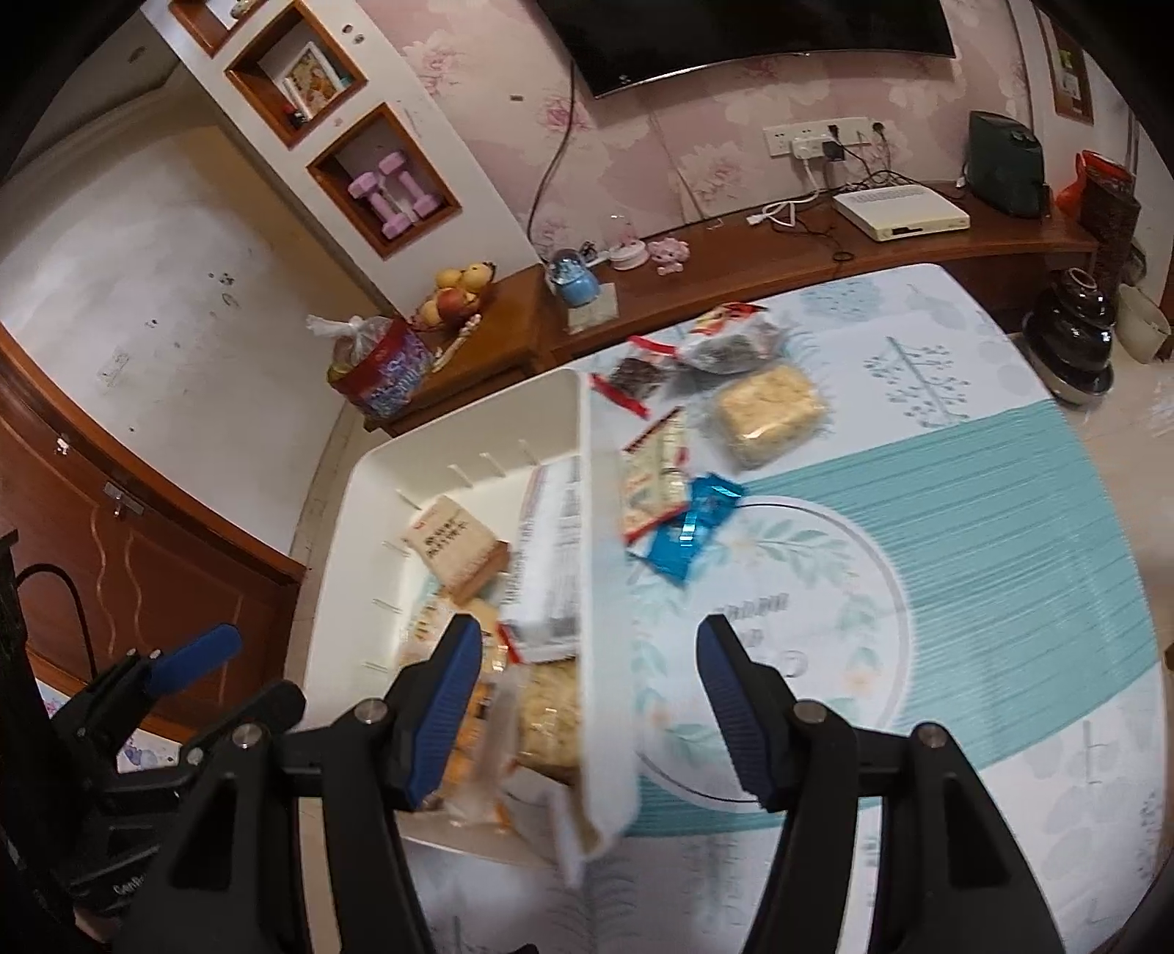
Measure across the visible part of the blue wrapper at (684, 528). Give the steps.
Real span: about 7.8 cm
Edges: (654, 573), (721, 477)
Span in pixels = sqrt((721 - 654)^2 + (573 - 477)^2) = 117 px
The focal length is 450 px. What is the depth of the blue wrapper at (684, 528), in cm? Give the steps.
Depth = focal length * real span / span in pixels = 450 * 7.8 / 117 = 30.0 cm
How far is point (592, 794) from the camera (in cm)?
16.7
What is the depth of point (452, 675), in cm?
8.9
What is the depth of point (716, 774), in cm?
22.0
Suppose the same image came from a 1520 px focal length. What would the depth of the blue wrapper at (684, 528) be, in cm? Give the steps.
Depth = focal length * real span / span in pixels = 1520 * 7.8 / 117 = 101.3 cm
